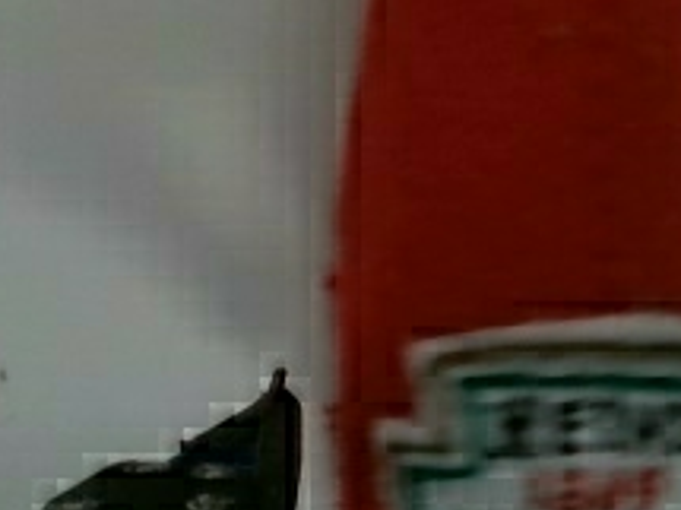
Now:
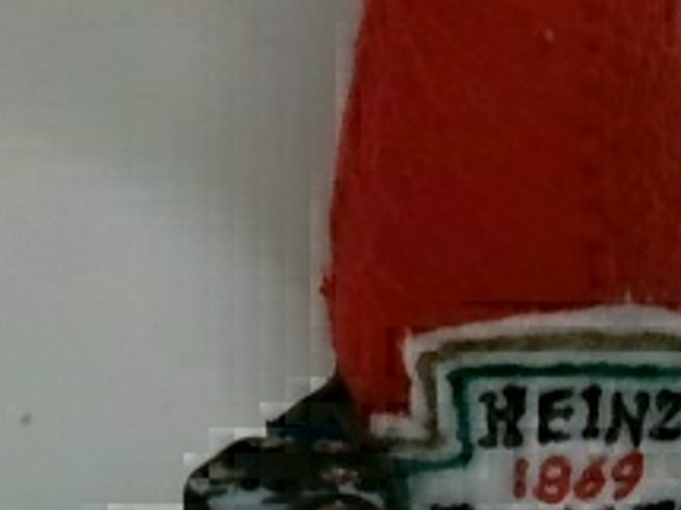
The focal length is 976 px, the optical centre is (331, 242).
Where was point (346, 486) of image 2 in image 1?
on the gripper
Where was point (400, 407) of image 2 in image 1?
moved
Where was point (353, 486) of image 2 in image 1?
on the gripper
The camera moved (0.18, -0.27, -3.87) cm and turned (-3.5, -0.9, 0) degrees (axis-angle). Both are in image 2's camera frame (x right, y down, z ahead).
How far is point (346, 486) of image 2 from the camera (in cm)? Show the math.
Same point in image 1: it moves with the camera, so can't triangulate
Estimated depth ≈ 11.8 cm
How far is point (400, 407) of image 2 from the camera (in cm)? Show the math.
Same point in image 1: it moved, so can't triangulate
Estimated depth ≈ 14.7 cm
